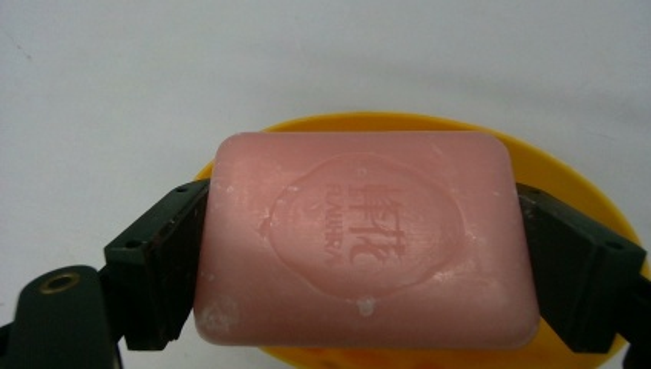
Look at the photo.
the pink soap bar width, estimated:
49 millimetres
